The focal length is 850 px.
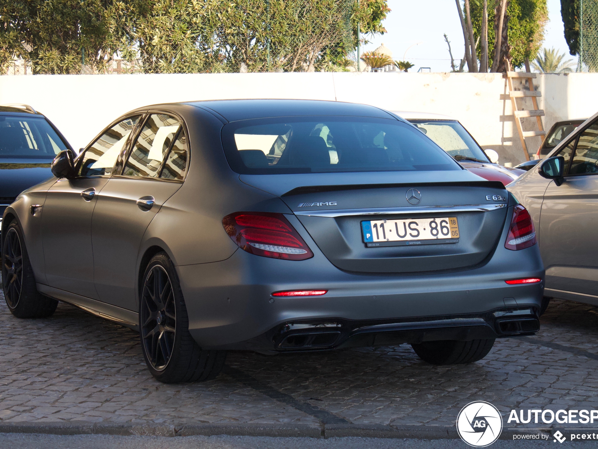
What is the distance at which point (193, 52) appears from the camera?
20145 millimetres

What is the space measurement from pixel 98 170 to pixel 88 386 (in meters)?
1.66

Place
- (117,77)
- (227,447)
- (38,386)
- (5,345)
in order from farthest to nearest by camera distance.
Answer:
(117,77)
(5,345)
(38,386)
(227,447)

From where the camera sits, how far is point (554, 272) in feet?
20.9

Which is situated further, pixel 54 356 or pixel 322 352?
pixel 54 356

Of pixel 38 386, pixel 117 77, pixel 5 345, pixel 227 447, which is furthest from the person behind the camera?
pixel 117 77

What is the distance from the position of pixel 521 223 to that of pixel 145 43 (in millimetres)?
16970

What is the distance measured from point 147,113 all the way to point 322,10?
15.9 m

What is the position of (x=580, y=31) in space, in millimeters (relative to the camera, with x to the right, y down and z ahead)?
(7229, -4942, 21925)

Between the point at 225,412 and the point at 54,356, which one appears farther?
the point at 54,356

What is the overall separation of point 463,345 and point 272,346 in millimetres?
1573

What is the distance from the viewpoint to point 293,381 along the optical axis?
4840 mm

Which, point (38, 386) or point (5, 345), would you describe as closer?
point (38, 386)

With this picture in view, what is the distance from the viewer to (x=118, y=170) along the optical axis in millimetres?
5456

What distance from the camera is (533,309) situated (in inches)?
172

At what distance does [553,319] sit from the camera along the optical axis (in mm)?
6867

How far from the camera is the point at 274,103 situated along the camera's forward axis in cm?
529

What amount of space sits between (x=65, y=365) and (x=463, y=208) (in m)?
2.63

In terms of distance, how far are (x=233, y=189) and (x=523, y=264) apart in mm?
1531

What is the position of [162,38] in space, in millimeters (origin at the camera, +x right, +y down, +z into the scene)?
(-3241, -4416, 20122)

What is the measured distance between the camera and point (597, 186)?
19.5 feet

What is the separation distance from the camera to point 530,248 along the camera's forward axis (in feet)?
14.6

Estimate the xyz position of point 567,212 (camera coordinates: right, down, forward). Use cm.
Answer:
(194, -9, 618)
